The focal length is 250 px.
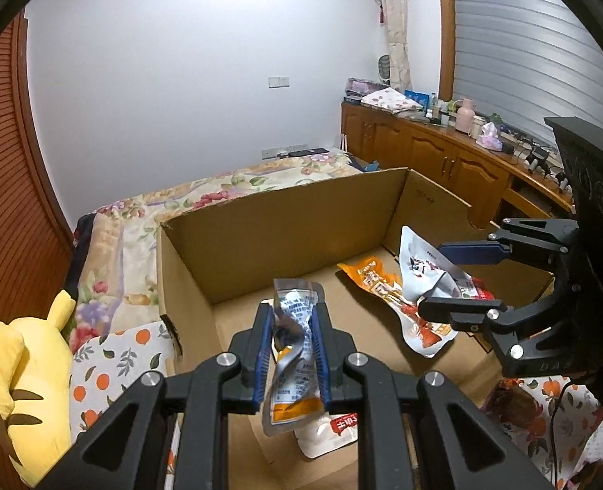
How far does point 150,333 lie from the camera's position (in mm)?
243

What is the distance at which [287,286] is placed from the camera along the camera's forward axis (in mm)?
129

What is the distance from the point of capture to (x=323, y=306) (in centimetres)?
11.3

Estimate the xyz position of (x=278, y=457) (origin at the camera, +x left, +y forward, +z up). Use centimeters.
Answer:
(1.8, 15.4, -17.8)

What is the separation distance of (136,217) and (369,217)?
97.7 cm

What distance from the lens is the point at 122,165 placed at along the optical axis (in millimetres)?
1458

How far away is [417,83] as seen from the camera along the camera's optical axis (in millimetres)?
1575

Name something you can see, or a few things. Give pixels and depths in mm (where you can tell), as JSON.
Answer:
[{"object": "orange snack pouch", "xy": [378, 289], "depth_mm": 282}, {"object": "brown snack packet", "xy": [514, 404]}, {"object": "open cardboard box", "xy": [288, 236], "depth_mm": 276}, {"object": "red label", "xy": [345, 422], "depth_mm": 170}, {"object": "yellow plush toy", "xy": [26, 388]}, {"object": "crumpled silver pouch", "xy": [292, 367], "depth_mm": 100}]

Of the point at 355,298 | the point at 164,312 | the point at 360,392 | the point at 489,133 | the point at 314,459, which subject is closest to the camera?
the point at 360,392

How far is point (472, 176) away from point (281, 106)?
1478 millimetres

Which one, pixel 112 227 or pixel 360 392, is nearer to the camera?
pixel 360 392

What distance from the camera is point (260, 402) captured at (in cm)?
6.8

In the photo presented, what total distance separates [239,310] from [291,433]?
0.15 metres

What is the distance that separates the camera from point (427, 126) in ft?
4.37

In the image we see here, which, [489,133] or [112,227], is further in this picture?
[489,133]

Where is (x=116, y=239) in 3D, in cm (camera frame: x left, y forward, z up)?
(65.5, 71.8, 1.9)

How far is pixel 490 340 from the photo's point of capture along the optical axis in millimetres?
100

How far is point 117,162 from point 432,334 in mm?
2037
